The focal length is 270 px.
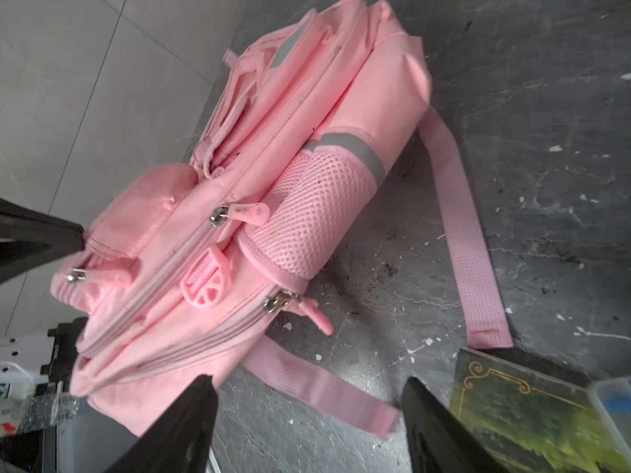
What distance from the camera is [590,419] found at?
15.1cm

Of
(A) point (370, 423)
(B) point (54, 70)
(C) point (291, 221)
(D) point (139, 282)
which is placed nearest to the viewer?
(C) point (291, 221)

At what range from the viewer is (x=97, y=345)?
18.6cm

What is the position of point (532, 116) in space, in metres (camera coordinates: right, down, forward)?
(0.165, -0.086, 0.207)

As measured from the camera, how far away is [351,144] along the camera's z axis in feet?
0.51

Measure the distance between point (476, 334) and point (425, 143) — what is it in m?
0.16

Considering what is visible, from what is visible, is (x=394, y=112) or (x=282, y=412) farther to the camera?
(x=282, y=412)

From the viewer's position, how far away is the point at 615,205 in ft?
0.56

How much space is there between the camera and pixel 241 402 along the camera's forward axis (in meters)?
0.33

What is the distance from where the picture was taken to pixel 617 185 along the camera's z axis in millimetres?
172

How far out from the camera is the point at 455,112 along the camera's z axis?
9.58 inches

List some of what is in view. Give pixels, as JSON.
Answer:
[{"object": "pink strap", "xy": [314, 389]}]

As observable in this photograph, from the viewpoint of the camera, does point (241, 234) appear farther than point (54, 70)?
No

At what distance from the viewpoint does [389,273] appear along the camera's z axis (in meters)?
0.25

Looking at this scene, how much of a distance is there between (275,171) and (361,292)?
145 millimetres

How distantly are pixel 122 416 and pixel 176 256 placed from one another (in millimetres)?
123

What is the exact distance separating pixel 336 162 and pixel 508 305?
6.19 inches

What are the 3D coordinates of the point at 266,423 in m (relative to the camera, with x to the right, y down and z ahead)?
(-0.056, 0.198, 0.299)
